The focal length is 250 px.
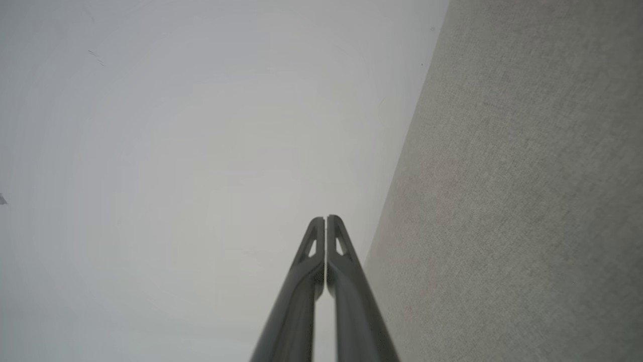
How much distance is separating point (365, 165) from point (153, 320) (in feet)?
3.092

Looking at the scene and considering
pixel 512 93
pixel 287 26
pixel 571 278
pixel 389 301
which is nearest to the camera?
pixel 571 278

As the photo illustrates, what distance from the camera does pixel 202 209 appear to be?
672 millimetres

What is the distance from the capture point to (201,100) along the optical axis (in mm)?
542

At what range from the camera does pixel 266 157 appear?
0.618 meters

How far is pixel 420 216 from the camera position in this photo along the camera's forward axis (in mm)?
304

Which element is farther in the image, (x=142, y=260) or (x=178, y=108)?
(x=142, y=260)

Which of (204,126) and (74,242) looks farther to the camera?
(74,242)

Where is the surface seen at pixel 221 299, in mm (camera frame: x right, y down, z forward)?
(-338, 406, 847)

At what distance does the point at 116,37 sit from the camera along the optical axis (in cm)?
47.1

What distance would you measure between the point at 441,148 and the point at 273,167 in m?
0.435

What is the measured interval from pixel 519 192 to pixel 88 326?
1354 mm

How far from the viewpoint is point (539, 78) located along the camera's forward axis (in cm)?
16.3

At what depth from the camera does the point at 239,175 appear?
2.079 feet

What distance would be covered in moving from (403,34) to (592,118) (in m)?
0.453

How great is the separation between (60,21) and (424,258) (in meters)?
0.760

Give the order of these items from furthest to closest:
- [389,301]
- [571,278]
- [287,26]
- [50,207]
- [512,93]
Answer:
[50,207], [287,26], [389,301], [512,93], [571,278]

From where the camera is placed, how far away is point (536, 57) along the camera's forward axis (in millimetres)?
166

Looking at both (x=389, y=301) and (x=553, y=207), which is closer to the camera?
(x=553, y=207)

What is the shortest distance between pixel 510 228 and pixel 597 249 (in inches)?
2.08

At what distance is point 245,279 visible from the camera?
2.649ft

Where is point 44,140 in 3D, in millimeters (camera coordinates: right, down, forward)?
(-652, -97, 558)

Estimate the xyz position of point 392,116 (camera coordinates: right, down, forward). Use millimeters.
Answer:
(169, -149, 578)
